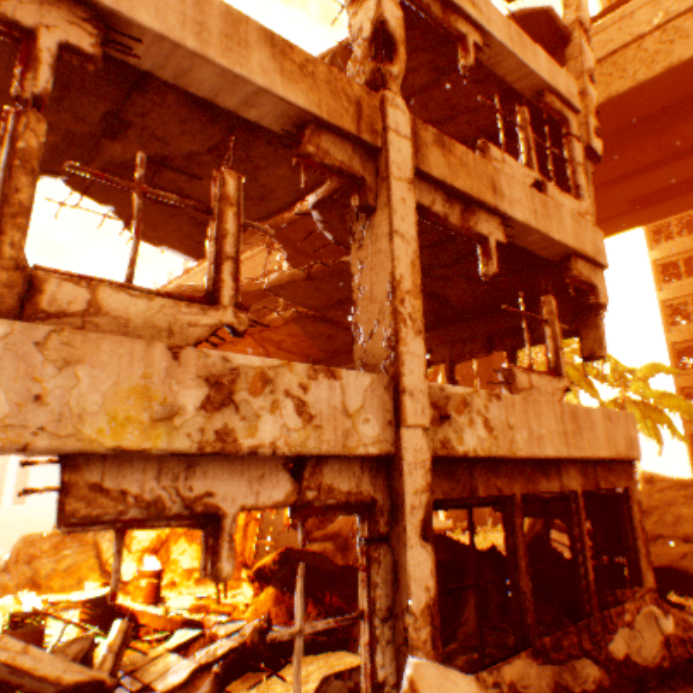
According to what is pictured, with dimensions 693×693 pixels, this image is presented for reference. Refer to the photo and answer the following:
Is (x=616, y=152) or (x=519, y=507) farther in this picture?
(x=616, y=152)

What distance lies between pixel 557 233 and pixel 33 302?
683 cm

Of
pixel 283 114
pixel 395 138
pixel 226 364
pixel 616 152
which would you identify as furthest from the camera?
pixel 616 152

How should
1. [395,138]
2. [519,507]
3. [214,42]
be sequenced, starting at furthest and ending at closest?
[519,507], [395,138], [214,42]

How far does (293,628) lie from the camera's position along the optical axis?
4.07 meters

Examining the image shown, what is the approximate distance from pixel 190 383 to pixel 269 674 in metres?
5.13

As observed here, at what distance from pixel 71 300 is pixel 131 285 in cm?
43

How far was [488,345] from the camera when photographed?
10952 mm

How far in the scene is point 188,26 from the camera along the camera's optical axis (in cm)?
417

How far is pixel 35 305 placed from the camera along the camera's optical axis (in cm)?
323

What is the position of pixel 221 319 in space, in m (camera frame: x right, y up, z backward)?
(-0.90, 0.21, -4.01)

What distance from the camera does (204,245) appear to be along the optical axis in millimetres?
8305

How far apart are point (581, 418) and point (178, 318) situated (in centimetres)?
548

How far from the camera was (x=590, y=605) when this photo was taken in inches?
261

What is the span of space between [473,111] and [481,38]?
201 cm

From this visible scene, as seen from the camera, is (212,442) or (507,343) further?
(507,343)

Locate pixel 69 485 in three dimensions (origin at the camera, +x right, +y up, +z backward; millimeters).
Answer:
(-1540, -758, -3193)

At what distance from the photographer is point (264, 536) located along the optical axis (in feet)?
56.7

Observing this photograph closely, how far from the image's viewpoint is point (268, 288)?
1081cm

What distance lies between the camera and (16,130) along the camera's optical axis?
337 cm

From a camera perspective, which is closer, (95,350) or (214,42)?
(95,350)

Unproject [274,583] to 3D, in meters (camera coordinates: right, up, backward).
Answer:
(-1.21, -4.00, -9.81)

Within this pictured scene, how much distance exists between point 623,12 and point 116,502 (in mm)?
22218
